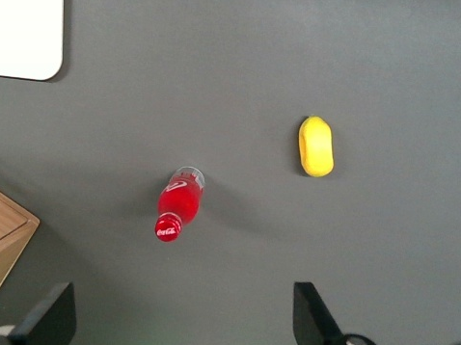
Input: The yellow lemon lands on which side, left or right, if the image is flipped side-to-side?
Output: left
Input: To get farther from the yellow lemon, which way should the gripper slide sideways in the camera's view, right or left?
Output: left
